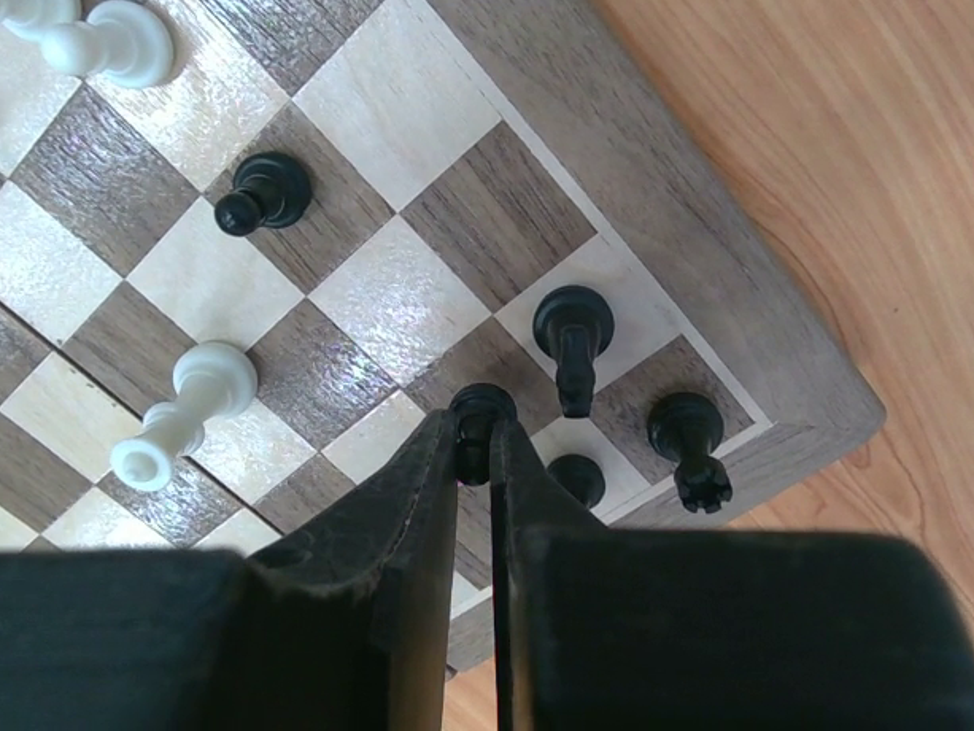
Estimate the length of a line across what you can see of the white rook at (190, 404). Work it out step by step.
Actual span ≈ 3.9 cm
Edges: (118, 477), (243, 352)
Span in pixels = √((243 - 118)² + (477 - 352)²) = 177 px
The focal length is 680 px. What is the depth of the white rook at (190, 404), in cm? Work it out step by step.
Depth = focal length × actual span / span in pixels = 680 × 3.9 / 177 = 15.0 cm
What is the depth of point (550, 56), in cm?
13.0
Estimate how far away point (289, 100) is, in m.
0.14
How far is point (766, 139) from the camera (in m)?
0.16
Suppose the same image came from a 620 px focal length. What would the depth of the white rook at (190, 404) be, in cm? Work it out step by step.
Depth = focal length × actual span / span in pixels = 620 × 3.9 / 177 = 13.7 cm
